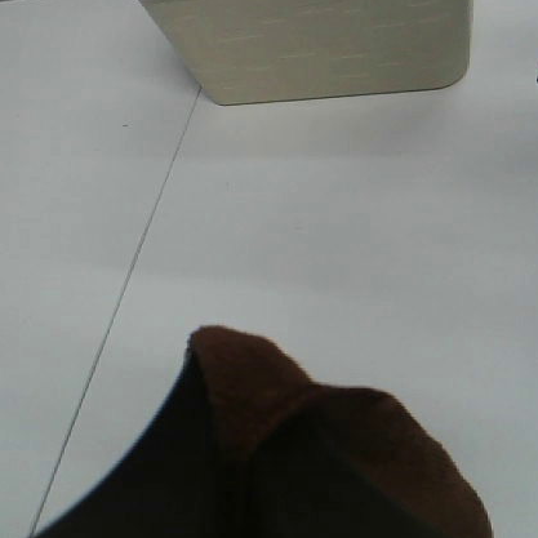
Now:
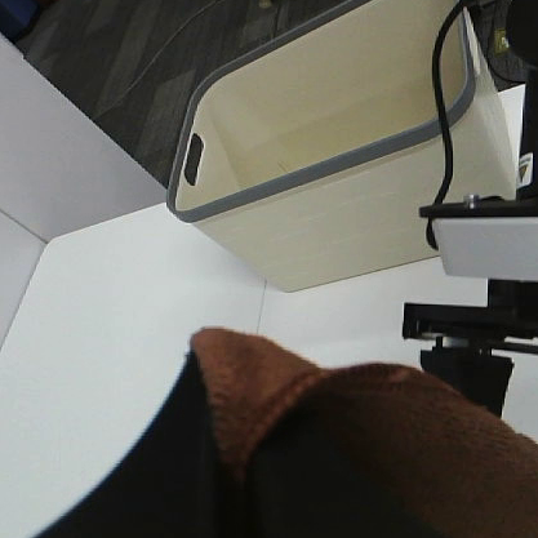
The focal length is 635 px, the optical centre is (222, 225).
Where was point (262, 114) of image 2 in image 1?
out of view
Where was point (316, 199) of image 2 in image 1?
[279, 0]
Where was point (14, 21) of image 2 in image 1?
out of view
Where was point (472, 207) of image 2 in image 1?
moved
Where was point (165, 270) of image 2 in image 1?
[92, 62]
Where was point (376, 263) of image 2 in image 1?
[316, 89]
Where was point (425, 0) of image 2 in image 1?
out of view
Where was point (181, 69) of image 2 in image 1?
out of view
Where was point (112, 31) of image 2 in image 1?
out of view
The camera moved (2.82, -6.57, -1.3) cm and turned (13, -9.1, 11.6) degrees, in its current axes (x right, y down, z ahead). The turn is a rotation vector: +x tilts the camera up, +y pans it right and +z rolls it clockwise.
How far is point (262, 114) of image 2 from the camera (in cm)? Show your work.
Match in image 1: out of view, so can't triangulate
Depth: about 87.3 cm
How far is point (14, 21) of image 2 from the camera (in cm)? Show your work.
Match in image 1: out of view, so can't triangulate
Depth: about 471.8 cm
